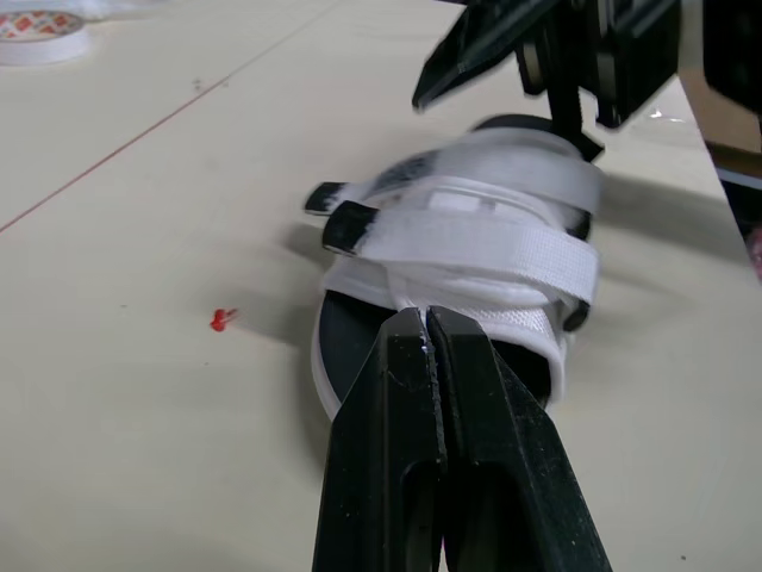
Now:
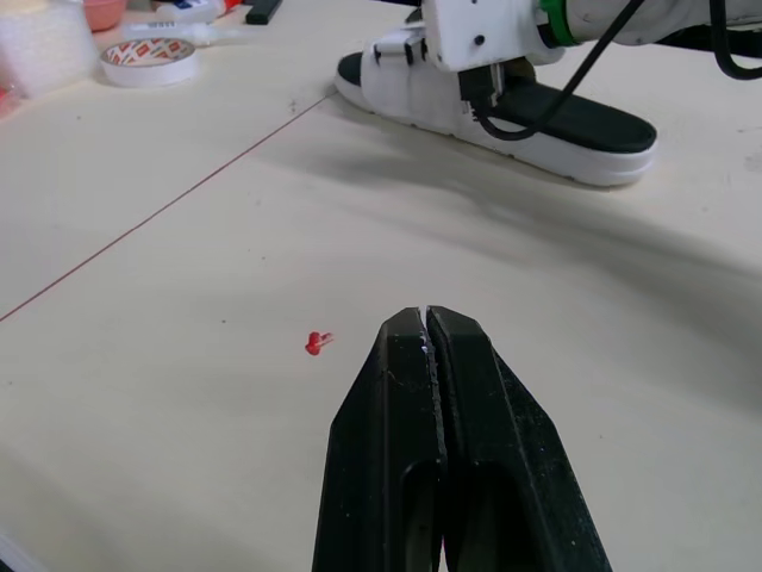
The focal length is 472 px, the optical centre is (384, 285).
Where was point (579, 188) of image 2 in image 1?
hidden
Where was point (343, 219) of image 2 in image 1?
[250, 197]
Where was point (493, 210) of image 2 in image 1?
hidden
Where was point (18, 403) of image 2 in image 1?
out of view
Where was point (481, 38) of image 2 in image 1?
moved
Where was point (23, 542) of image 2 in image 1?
out of view
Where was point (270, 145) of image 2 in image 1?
[173, 125]
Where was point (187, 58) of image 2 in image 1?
[76, 34]
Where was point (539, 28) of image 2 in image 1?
moved
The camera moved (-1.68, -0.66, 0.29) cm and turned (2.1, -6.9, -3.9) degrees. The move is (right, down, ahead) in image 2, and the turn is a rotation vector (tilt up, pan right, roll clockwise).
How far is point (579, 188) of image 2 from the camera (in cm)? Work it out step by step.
Same point in image 1: hidden, so can't triangulate
Depth by eye ≈ 31.6 cm
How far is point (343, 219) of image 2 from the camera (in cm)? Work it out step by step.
Same point in image 1: (250, 197)
Lens distortion: small
With the camera's turn undone = (250, 197) rotated by (-2.1, 6.9, 3.9) degrees = (316, 210)
Parallax in x = 316 - 343 = -27 px
Pixels from centre = 316 - 384 = -68 px
Depth = (focal length × move right - pixels from centre × move ahead) / parallax = (472 × (-1.68) - (-68) × 0.29) / (-27) = (-792.96 - (-19.72)) / (-27) = -773.24 / (-27) = 28.6 cm
